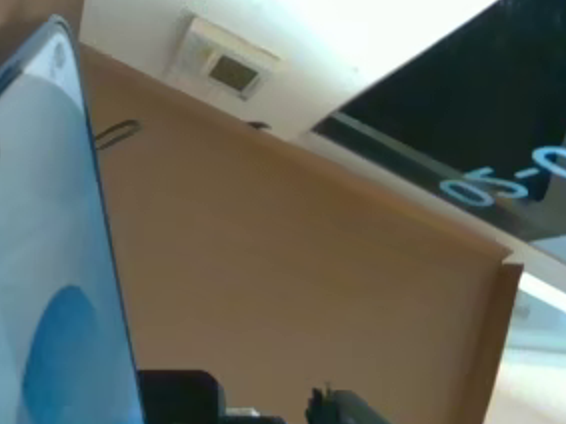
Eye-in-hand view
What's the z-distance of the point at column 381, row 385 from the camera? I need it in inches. 39.6
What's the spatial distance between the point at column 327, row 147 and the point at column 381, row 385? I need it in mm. 377
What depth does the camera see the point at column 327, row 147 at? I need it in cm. 108.2
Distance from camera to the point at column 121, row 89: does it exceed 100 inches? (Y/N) N
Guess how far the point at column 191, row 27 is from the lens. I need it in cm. 79.9
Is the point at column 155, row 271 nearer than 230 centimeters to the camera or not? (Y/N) Y
